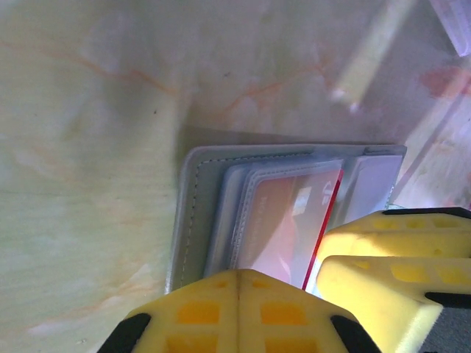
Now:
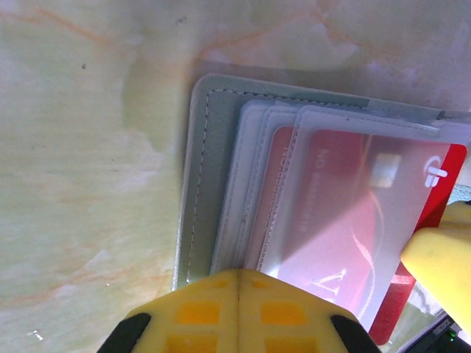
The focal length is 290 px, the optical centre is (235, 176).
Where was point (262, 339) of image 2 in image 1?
on the gripper
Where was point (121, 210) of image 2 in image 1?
[164, 229]
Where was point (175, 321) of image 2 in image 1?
on the gripper
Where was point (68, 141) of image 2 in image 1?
[135, 171]
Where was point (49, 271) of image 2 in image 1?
[103, 284]
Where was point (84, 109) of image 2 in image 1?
[151, 145]
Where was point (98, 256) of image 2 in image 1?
[142, 269]
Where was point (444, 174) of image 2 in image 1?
moved
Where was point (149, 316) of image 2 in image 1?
on the gripper
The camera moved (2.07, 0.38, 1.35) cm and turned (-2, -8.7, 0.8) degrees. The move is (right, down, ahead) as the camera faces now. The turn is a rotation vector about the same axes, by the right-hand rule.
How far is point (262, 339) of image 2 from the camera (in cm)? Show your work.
Match in image 1: it moves with the camera, so can't triangulate
Depth ≈ 5.6 cm
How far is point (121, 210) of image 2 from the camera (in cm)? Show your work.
Match in image 1: (164, 229)
Lens distortion: small
Corrected for the turn = (164, 229) rotated by (2, 8.7, -0.8) degrees = (210, 218)
Shift in x = 210 − 121 = 89 px
Pixels from centre = 210 − 235 = -25 px
Depth = (focal length × move right − pixels from centre × move ahead) / shift = (290 × 2.07 − (-25) × 1.35) / 89 = (600.3 − (-33.75)) / 89 = 634.05 / 89 = 7.1 cm
